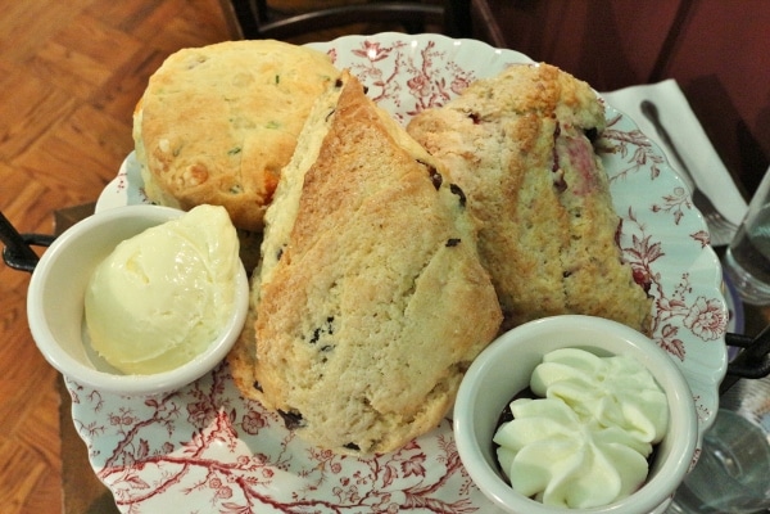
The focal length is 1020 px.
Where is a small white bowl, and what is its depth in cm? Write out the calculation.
Location: (68, 303)
Opposite edges: (42, 257), (202, 375)
Apparent span = √((202 - 42)² + (375 - 257)²) = 199 px
Real span ≈ 6.3 cm
Distance = focal length · real span / apparent span = 1020 · 6.3 / 199 = 32.3 cm
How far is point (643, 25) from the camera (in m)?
0.48
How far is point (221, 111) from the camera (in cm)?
34.0
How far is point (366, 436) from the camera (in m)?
0.30
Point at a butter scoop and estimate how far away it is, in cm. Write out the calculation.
Location: (164, 293)
Opposite edges: (104, 359), (229, 217)
Apparent span = √((229 - 104)² + (359 - 217)²) = 189 px
Real span ≈ 5.9 cm
Distance = focal length · real span / apparent span = 1020 · 5.9 / 189 = 31.8 cm
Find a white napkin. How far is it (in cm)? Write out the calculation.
Location: (683, 140)
Opposite edges: (635, 86), (744, 212)
Apparent span = √((744 - 635)² + (212 - 86)²) = 167 px
Real span ≈ 7.2 cm
Distance = focal length · real span / apparent span = 1020 · 7.2 / 167 = 44.0 cm
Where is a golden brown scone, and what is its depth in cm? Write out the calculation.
Location: (367, 283)
Opposite edges: (357, 80), (370, 452)
Apparent span = √((370 - 357)² + (452 - 80)²) = 372 px
Real span ≈ 10.6 cm
Distance = focal length · real span / apparent span = 1020 · 10.6 / 372 = 29.1 cm
